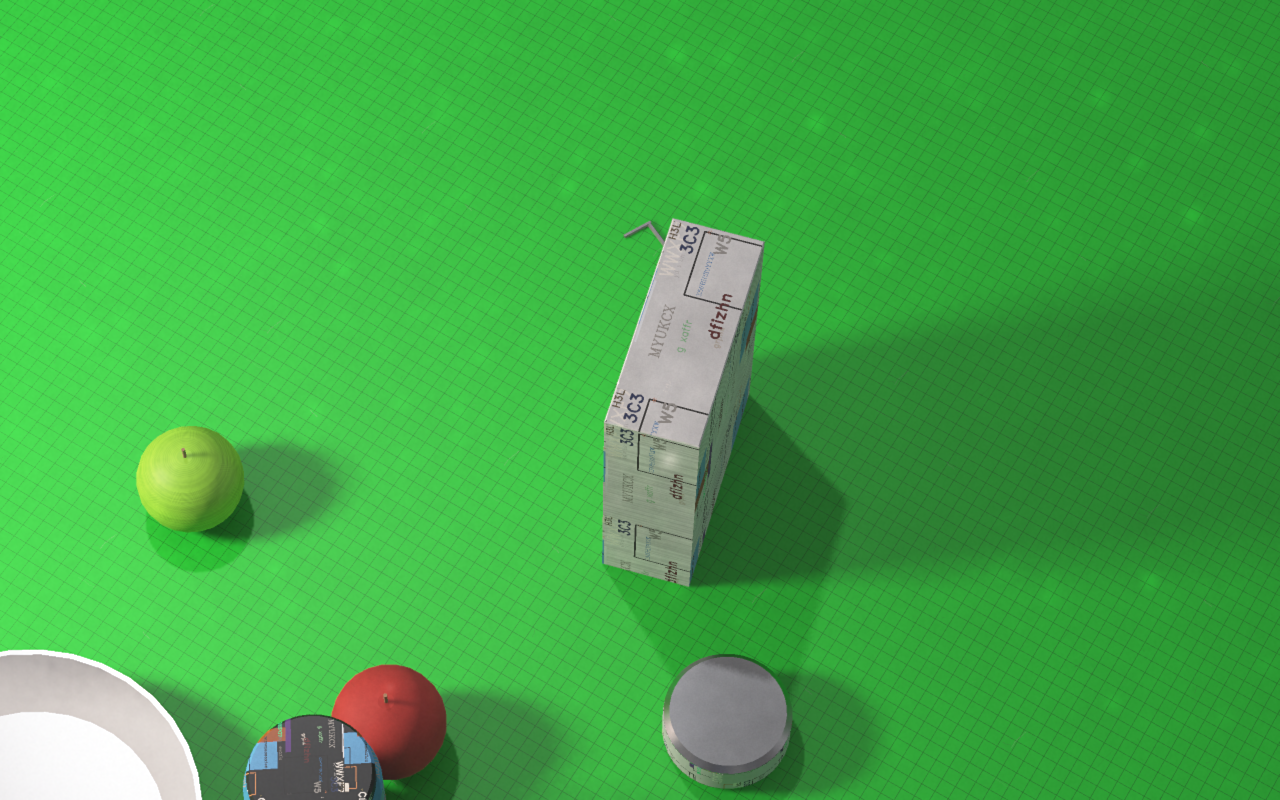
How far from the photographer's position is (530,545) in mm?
2081

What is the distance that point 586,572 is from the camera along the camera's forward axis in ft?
6.797

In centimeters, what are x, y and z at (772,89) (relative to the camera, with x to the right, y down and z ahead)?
(9.9, -23.1, 226.4)

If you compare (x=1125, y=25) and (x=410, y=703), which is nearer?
(x=410, y=703)

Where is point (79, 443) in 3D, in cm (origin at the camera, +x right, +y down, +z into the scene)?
(-39.0, 3.0, 211.2)

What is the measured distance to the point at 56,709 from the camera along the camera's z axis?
2010 millimetres

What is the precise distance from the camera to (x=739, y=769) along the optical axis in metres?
1.970

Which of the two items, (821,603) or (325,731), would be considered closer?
(325,731)

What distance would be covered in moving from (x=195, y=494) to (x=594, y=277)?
1.119ft

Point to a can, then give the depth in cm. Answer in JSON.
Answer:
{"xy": [727, 721], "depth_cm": 198.4}

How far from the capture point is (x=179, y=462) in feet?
6.665

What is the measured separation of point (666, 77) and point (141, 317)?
0.430 m

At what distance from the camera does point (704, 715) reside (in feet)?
6.514

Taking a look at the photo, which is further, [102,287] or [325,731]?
[102,287]

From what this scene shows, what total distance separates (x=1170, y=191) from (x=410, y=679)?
685 millimetres

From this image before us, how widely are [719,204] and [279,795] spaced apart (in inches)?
23.41

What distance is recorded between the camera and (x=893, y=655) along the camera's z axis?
2046mm

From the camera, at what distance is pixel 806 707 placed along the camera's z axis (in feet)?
6.651
